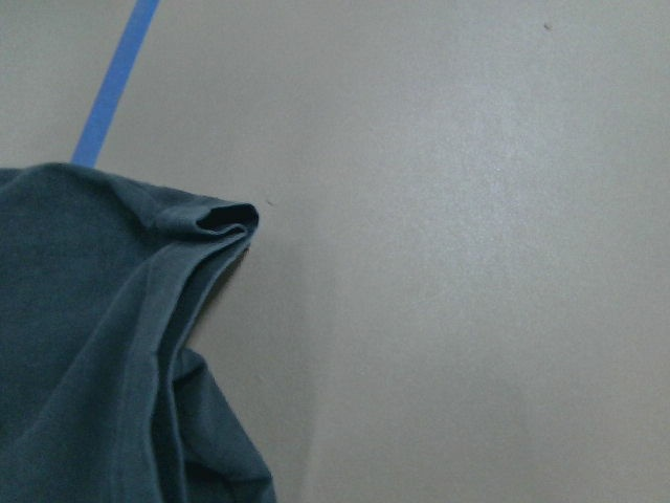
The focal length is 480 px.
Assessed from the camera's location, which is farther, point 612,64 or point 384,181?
point 612,64

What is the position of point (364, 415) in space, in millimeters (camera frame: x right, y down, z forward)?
(10, 59, 174)

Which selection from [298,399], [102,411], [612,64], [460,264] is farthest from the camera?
[612,64]

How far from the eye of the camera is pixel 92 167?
0.646 ft

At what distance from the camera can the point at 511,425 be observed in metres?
0.176

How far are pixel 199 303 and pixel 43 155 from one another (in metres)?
0.102

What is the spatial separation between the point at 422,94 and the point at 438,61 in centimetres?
2.0

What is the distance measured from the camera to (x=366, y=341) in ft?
0.597

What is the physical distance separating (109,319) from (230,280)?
0.045 metres

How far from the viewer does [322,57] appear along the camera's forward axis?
0.219 metres

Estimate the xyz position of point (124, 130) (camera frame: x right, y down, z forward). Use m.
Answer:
(-0.089, -0.050, 0.202)

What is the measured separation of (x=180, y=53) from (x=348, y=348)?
14.8cm

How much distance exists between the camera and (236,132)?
0.672 ft

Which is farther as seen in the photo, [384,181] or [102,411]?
[384,181]

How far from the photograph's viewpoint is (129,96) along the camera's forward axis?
207mm

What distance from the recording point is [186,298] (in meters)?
0.157

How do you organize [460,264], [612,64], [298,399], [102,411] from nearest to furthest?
[102,411]
[298,399]
[460,264]
[612,64]

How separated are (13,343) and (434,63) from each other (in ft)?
0.663

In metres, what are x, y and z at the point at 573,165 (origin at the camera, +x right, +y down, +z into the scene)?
(0.103, -0.037, 0.211)

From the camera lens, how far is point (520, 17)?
23.4cm

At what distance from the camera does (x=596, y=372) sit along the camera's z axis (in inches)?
7.26
